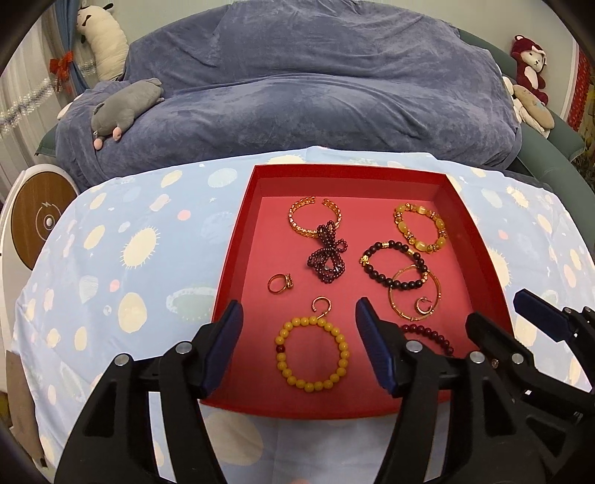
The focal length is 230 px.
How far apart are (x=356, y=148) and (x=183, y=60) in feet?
3.534

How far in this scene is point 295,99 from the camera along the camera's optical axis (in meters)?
0.667

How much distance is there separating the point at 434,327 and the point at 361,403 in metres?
0.096

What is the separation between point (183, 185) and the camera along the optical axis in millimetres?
321

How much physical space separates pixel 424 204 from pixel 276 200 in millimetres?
195

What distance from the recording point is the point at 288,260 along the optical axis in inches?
9.01

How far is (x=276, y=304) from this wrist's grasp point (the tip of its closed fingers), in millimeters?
76

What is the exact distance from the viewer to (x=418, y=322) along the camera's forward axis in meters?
0.180

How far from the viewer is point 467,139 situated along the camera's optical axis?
0.668 metres

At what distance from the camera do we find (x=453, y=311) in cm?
18.0

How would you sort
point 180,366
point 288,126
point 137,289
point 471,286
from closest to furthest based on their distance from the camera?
point 180,366 → point 471,286 → point 137,289 → point 288,126

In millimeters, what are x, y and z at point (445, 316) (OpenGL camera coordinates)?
(143, -72, -179)

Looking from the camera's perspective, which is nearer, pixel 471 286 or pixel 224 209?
pixel 471 286

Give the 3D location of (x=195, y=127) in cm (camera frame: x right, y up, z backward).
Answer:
(-35.4, 39.5, -66.6)

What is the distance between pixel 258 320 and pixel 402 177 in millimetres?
227

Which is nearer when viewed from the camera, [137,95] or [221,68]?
[137,95]

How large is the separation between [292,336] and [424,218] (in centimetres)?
20.9

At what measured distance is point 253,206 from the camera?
0.815ft

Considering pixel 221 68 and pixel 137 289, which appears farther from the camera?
pixel 221 68

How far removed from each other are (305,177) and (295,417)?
0.237m

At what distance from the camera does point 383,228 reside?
0.813 feet

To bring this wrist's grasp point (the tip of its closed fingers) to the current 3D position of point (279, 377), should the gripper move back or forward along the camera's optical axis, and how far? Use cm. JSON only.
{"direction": "forward", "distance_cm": 2.9}

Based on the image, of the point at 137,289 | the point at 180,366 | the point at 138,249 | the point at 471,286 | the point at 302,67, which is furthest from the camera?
the point at 302,67

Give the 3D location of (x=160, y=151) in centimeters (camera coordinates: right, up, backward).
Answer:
(-50.9, 33.2, -68.8)

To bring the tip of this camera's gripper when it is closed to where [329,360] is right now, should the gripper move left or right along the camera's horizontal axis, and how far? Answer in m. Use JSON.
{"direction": "right", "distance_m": 0.026}

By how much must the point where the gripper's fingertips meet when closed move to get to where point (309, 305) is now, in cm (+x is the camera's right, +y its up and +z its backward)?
(1.1, -2.2, -6.9)

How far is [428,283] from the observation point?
0.667 ft
